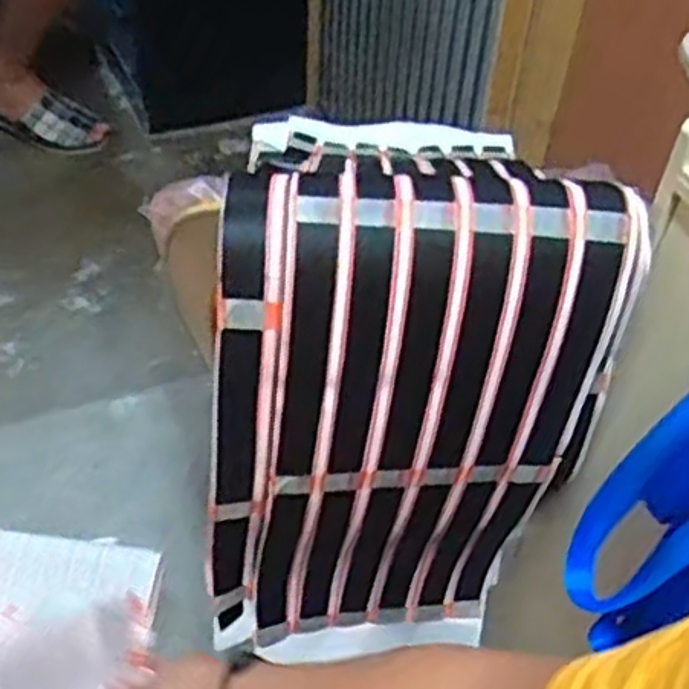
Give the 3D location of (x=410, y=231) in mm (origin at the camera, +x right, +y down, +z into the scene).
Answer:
(40, -65, 583)

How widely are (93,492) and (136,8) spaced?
1200 millimetres

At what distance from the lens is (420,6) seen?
170.6 cm

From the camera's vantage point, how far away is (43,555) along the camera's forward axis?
3.924 ft

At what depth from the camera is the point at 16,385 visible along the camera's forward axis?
154.3 cm

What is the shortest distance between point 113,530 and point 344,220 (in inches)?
34.12

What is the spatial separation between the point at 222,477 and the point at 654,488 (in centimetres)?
28.7

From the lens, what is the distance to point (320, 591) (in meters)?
0.772

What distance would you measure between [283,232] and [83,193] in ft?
4.928

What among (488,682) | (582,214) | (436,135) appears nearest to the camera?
(488,682)

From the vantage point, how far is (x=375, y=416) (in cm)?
64.1

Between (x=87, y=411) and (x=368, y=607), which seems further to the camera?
(x=87, y=411)

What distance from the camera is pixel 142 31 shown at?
2146mm

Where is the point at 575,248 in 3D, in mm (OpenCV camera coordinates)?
(140, -57, 586)

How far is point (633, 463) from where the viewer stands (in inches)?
23.44

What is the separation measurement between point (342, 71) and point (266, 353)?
153.4cm

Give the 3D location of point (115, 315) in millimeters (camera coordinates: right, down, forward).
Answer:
(-385, -43, 1643)

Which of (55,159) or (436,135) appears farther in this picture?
(55,159)

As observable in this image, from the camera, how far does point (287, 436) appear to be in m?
0.633

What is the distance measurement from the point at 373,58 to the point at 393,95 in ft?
0.299

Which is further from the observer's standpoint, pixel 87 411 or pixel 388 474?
pixel 87 411

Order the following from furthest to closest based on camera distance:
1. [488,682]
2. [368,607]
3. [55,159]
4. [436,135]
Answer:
[55,159]
[436,135]
[368,607]
[488,682]

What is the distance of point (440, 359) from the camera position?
629mm
